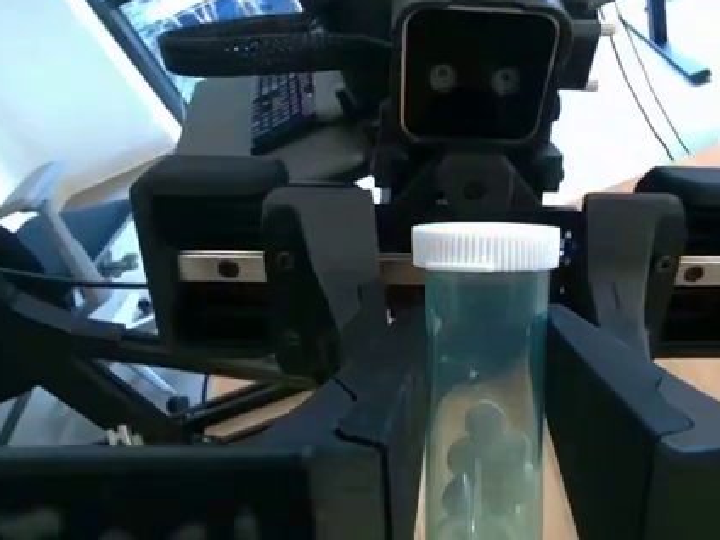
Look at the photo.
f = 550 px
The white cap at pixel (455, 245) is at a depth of 0.090m.
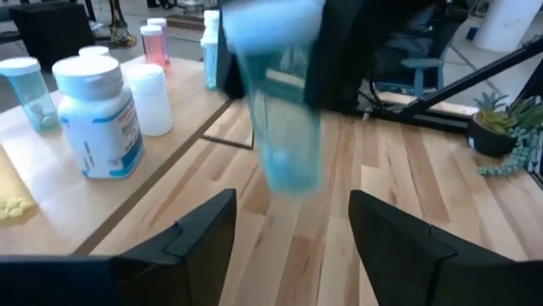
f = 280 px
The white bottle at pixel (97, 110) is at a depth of 0.181m.
